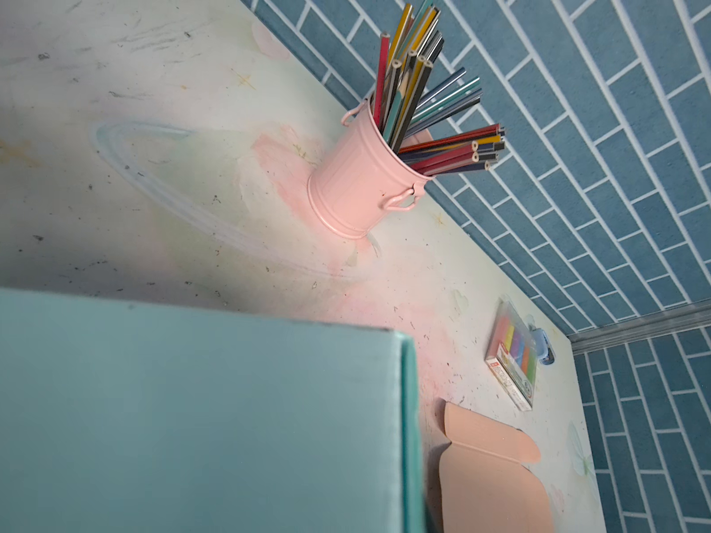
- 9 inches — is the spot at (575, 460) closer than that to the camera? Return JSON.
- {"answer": false}
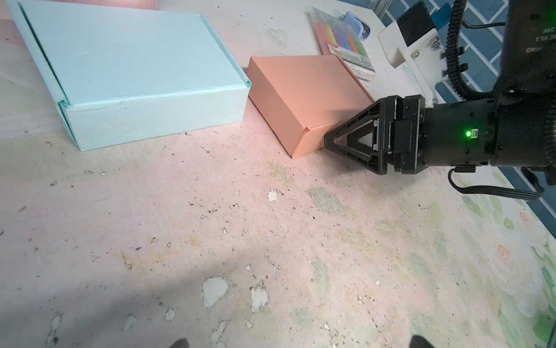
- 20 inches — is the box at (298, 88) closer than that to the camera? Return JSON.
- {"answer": true}
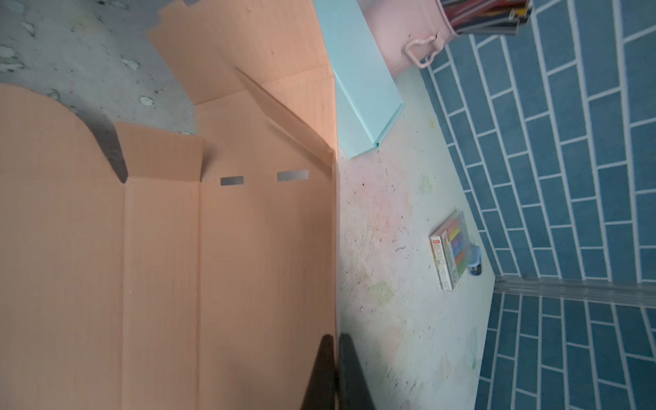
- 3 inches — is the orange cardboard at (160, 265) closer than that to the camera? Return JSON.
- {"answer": false}
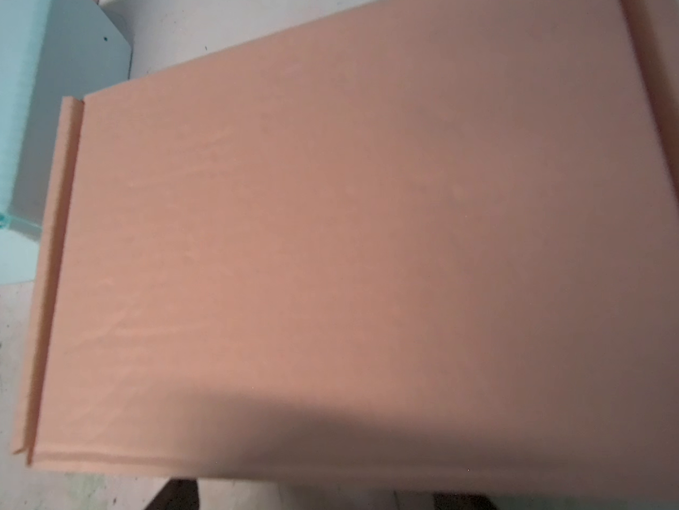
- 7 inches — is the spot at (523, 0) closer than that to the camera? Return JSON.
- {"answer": true}
